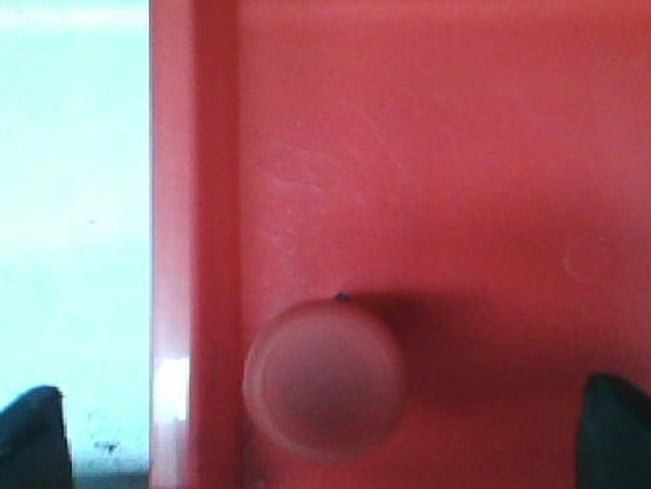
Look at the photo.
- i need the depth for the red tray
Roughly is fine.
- Approximately 11 inches.
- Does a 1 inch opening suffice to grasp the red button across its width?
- No.
